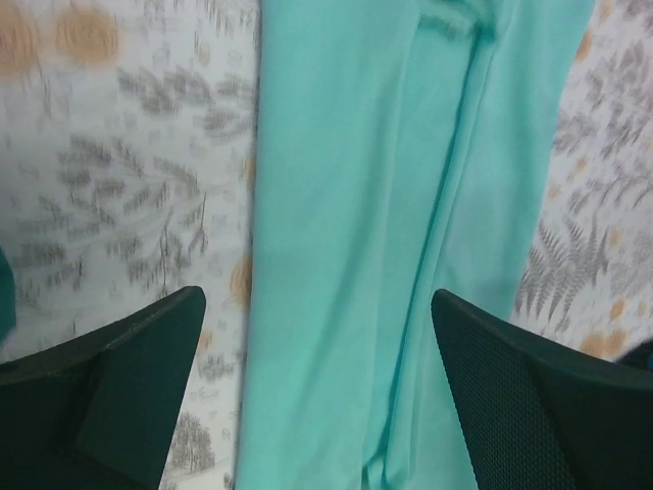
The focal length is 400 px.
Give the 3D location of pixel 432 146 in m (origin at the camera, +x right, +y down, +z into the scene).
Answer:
(0.082, -0.074, 0.288)

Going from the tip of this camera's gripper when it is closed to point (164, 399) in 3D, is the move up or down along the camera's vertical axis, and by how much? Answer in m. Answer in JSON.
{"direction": "down", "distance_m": 0.025}

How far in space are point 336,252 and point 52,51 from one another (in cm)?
19.0

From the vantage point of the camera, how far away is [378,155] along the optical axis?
27.2cm

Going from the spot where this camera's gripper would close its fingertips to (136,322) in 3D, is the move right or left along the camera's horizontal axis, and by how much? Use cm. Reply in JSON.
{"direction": "left", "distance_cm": 4.7}

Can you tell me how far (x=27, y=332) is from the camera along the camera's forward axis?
209 millimetres

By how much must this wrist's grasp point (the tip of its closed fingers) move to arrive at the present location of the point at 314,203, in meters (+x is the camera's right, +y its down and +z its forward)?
(-0.001, -0.047, 0.110)

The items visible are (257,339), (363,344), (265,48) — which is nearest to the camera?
(265,48)

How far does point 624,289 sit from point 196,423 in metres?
0.44

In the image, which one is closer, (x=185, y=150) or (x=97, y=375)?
(x=97, y=375)

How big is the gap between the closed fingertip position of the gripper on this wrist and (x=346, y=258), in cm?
12.8

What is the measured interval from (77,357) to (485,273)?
1.013 feet

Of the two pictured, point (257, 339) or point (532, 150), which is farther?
point (532, 150)

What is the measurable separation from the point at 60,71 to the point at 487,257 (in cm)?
31.0

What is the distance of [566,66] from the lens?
32.5 cm

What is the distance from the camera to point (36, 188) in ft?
0.66

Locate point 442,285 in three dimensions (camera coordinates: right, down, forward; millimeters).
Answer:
(96, 28, 310)

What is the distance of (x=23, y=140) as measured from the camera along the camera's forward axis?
7.65 inches

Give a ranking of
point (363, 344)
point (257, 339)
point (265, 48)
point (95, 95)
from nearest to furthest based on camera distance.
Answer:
point (95, 95) → point (265, 48) → point (257, 339) → point (363, 344)

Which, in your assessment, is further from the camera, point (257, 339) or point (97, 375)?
point (257, 339)

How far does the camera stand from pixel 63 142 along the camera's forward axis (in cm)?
20.1

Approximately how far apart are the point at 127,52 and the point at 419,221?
211mm

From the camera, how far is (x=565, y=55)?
322mm

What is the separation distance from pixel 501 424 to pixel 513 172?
278mm

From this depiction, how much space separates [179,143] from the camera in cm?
22.2

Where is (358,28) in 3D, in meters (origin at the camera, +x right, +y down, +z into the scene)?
(0.025, -0.139, 0.251)

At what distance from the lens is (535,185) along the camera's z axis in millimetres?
335
